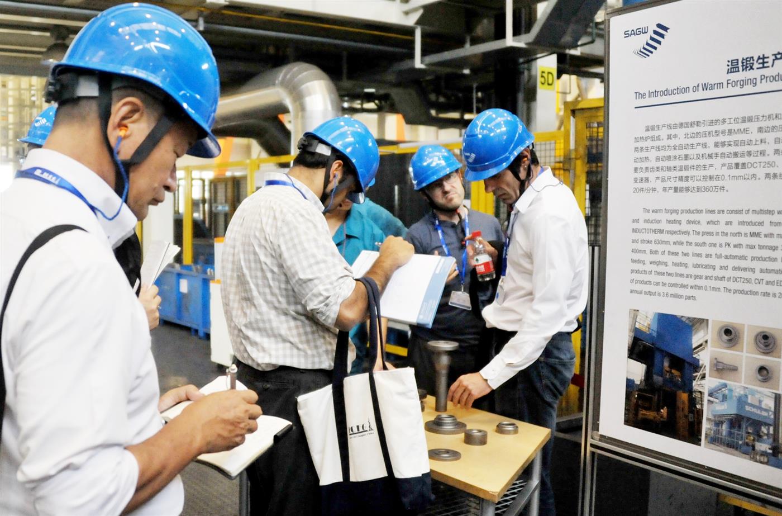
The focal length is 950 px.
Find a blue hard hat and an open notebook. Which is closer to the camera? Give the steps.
Blue hard hat: pixel (351, 146), depth ≈ 252.9 cm
Open notebook: pixel (246, 448), depth ≈ 188.2 cm
Comparison: 188.2 < 252.9
Closer: open notebook
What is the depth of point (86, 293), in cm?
143.4
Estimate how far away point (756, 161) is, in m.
1.98
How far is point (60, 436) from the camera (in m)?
1.41
